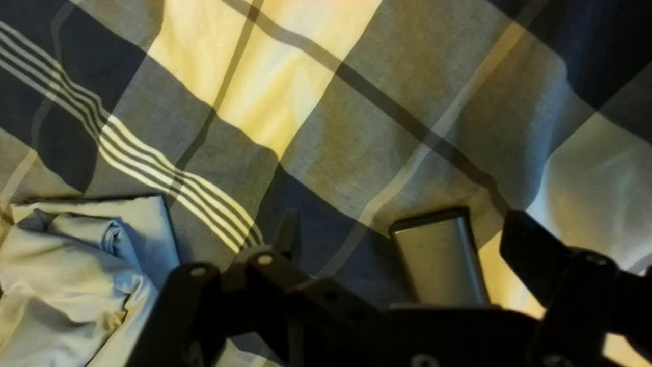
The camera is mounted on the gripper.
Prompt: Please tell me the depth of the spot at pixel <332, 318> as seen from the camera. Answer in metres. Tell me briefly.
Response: Roughly 0.08 metres from the viewpoint.

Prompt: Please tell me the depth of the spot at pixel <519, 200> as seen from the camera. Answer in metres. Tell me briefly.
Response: Roughly 0.23 metres from the viewpoint.

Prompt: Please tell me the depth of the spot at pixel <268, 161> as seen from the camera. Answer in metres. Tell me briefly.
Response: Roughly 0.28 metres from the viewpoint.

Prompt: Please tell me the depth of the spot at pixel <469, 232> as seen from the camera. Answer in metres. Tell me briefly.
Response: Roughly 0.24 metres from the viewpoint.

